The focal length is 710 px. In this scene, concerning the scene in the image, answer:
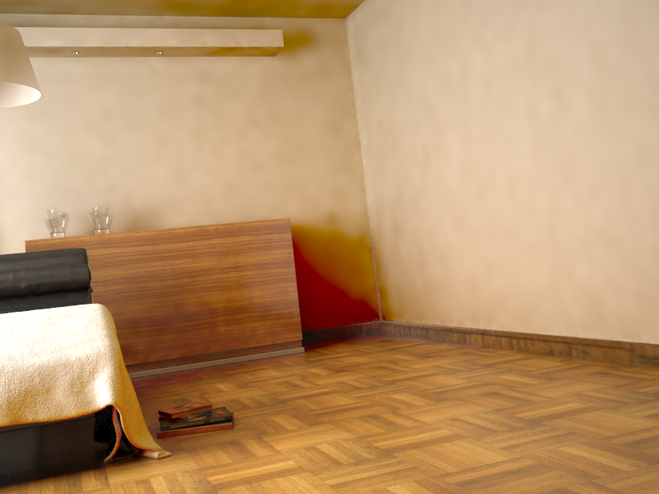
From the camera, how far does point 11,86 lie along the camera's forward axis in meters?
3.04

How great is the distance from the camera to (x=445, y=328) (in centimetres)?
456

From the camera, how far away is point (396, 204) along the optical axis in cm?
502

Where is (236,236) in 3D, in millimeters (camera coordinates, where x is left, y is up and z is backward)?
(612, 71, -4623)

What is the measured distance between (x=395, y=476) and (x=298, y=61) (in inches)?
157

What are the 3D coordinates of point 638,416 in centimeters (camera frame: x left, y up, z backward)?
(-95, -52, -227)

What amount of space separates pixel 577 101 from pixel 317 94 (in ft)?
8.20

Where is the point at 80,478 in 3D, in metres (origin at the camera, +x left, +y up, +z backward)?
(0.76, -0.71, -2.20)

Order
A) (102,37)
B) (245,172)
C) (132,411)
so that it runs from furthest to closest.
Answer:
(245,172) → (102,37) → (132,411)

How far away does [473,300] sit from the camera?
4.24 m

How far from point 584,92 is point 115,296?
9.49 ft

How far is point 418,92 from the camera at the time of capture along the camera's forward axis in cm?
456

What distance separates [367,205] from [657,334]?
2764 millimetres

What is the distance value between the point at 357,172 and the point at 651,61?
9.28 feet

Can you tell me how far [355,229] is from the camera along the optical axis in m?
5.41

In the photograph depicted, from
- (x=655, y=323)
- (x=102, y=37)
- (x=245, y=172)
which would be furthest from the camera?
(x=245, y=172)

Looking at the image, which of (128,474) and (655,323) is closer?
(128,474)

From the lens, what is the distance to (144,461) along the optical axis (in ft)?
7.62

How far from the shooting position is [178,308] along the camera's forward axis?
4462mm

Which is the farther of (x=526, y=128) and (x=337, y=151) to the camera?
(x=337, y=151)

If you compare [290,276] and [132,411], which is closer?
[132,411]

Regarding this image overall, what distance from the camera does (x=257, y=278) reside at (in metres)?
4.66

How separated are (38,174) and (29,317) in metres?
2.36
